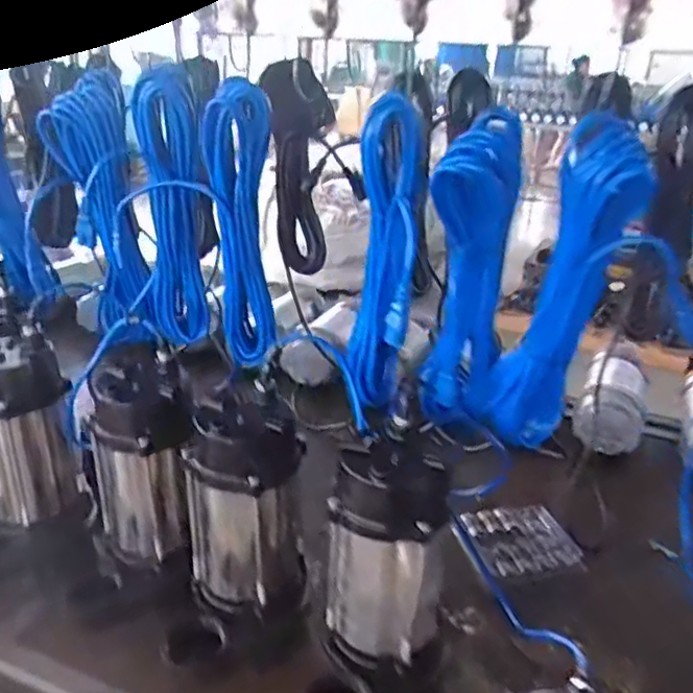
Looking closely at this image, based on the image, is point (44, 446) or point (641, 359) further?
point (641, 359)

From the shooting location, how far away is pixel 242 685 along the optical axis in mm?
765

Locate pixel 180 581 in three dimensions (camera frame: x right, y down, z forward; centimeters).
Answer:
(-20.1, 28.5, 79.5)

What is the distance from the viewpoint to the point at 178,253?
890 mm

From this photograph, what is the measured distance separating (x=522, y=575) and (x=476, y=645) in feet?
0.47

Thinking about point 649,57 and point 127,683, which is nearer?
point 127,683

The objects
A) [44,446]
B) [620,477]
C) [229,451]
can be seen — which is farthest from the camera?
[620,477]

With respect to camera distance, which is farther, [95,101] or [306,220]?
[306,220]

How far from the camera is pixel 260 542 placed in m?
0.76

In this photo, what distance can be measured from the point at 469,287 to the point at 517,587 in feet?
1.62

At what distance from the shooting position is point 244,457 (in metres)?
0.72

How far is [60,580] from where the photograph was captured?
31.93 inches

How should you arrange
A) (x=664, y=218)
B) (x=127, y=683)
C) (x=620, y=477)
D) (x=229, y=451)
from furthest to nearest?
(x=620, y=477)
(x=664, y=218)
(x=127, y=683)
(x=229, y=451)

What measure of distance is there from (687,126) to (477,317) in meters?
0.44

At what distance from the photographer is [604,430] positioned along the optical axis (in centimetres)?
128.8

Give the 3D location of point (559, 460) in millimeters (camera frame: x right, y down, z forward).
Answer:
(366, 196, 1127)

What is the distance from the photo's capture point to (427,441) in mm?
710

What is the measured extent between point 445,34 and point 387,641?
2.161 feet

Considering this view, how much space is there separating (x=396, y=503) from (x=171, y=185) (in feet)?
1.56

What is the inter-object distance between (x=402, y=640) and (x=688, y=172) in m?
0.73

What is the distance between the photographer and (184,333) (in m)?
0.94

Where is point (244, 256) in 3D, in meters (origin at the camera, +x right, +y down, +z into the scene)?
(-0.129, -0.114, 0.831)

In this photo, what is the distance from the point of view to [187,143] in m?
0.81
